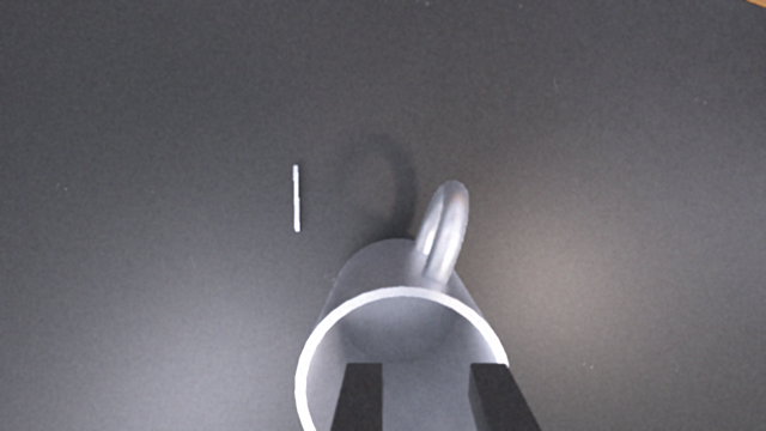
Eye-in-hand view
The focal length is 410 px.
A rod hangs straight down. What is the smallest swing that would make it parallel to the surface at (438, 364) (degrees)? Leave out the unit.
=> 0
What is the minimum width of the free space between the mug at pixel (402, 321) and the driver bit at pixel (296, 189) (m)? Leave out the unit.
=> 0.030
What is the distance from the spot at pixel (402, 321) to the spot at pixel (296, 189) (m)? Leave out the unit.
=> 0.092
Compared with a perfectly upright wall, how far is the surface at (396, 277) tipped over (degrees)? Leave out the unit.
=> 0
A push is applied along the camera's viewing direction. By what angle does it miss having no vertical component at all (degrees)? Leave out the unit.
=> 83
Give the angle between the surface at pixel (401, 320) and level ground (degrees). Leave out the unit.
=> 0
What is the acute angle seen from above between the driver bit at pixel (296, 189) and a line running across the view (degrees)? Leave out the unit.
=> 90
